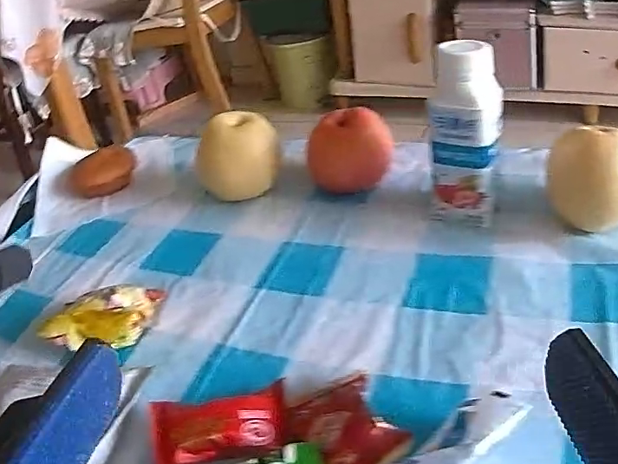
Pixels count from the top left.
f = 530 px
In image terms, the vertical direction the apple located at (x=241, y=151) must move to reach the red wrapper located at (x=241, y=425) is down.
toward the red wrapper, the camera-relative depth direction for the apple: closer
